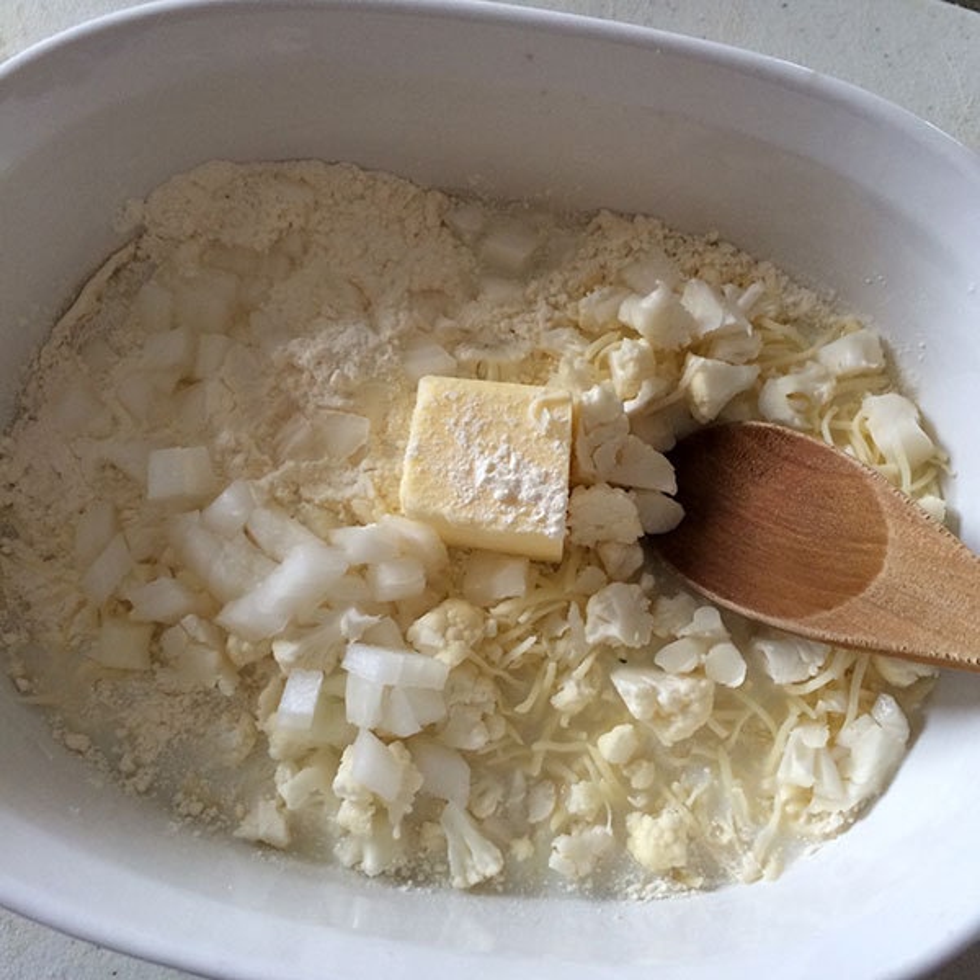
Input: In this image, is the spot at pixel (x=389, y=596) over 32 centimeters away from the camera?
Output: Yes.
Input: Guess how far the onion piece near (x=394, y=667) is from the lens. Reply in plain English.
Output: That's 40.6 centimeters.
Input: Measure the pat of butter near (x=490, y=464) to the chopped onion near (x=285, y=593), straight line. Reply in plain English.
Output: Somewhere around 5.8 centimeters.
